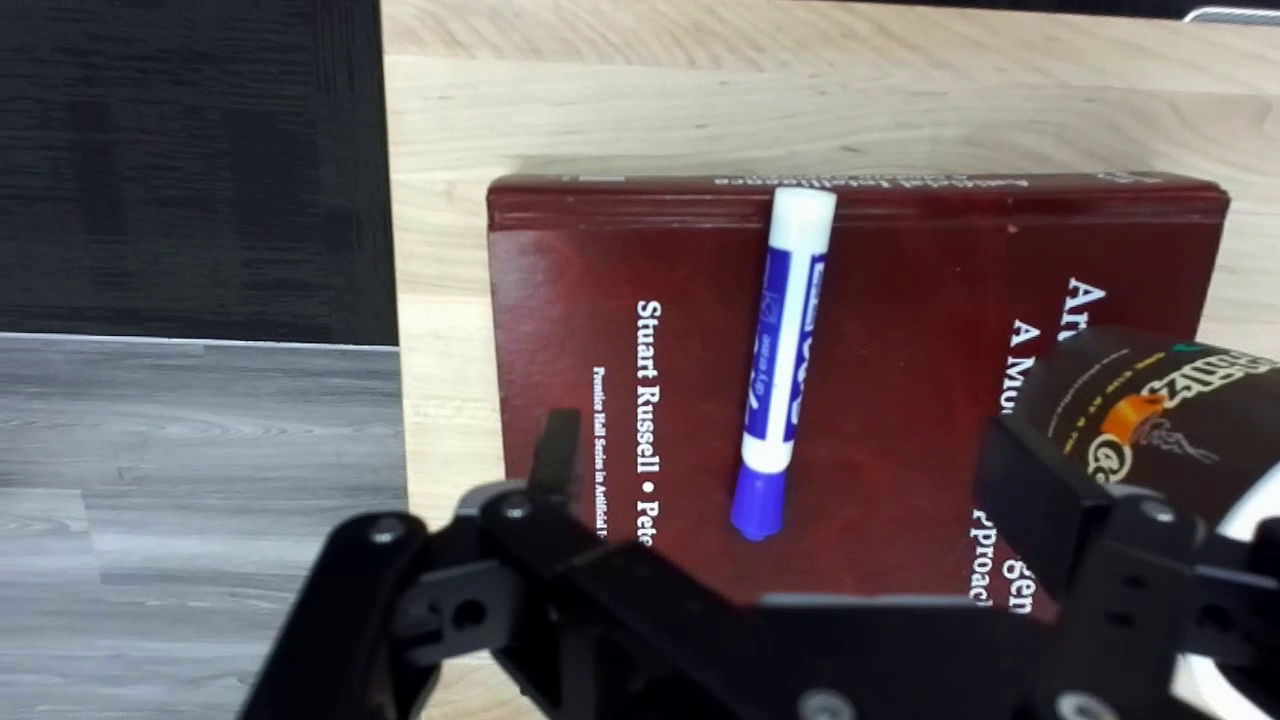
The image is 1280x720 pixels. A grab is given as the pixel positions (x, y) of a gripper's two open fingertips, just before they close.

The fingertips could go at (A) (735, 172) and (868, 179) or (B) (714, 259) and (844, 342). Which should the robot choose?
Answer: B

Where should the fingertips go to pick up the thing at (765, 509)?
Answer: [[715, 368], [829, 375]]

